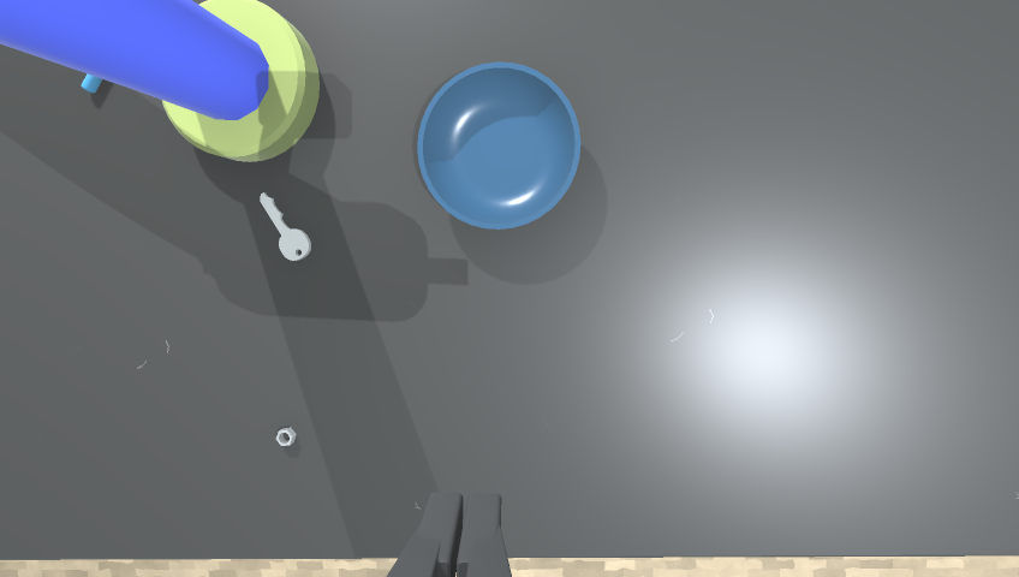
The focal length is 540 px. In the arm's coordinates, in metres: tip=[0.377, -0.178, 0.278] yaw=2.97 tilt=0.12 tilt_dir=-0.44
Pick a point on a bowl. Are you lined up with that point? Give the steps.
Bowl: pixel (499, 146)
Spot straight below the gripper: (530, 356)
Gap right in the picture ≈ -0.020 m
Gap up in the picture ≈ 0.120 m
Picture right, in the arm's axes = (cos(yaw), sin(yaw)) = (cos(2.97), sin(2.97)) = (-0.985, 0.171)
Picture up, in the arm's axes = (-sin(yaw), cos(yaw)) = (-0.171, -0.985)
Move = gap right × picture right + gap up × picture up = -0.020 × (-0.985, 0.171) + 0.120 × (-0.171, -0.985) = (-0.001, -0.122) m
Goal = tip + move = (0.377, -0.178) + (-0.001, -0.122) = (0.376, -0.300) m
Length of the move = √((-0.001)² + (-0.122)²) = 0.122 m
Lined up (within 0.02 m)? 0.122 ≥ 0.02, so no
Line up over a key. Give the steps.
Key: pixel (288, 236)
Spot straight below the gripper: (530, 356)
Gap right in the picture ≈ -0.147 m
Gap up in the picture ≈ 0.069 m
Picture right, in the arm's axes = (cos(yaw), sin(yaw)) = (cos(2.97), sin(2.97)) = (-0.985, 0.171)
Picture up, in the arm's axes = (-sin(yaw), cos(yaw)) = (-0.171, -0.985)
Move = gap right × picture right + gap up × picture up = -0.147 × (-0.985, 0.171) + 0.069 × (-0.171, -0.985) = (0.133, -0.093) m
Goal = tip + move = (0.377, -0.178) + (0.133, -0.093) = (0.510, -0.271) m
Length of the move = √(0.133² + (-0.093)²) = 0.162 m
Lined up before the move (within 0.02 m)? 0.162 ≥ 0.02, so no
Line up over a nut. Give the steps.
Nut: pixel (281, 438)
Spot straight below the gripper: (530, 356)
Gap right in the picture ≈ -0.155 m
Gap up in the picture ≈ -0.056 m
Picture right, in the arm's axes = (cos(yaw), sin(yaw)) = (cos(2.97), sin(2.97)) = (-0.985, 0.171)
Picture up, in the arm's axes = (-sin(yaw), cos(yaw)) = (-0.171, -0.985)
Move = gap right × picture right + gap up × picture up = -0.155 × (-0.985, 0.171) + (-0.056) × (-0.171, -0.985) = (0.162, 0.029) m
Goal = tip + move = (0.377, -0.178) + (0.162, 0.029) = (0.539, -0.149) m
Length of the move = √(0.162² + 0.029²) = 0.165 m
Lined up before the move (within 0.02 m)? 0.165 ≥ 0.02, so no
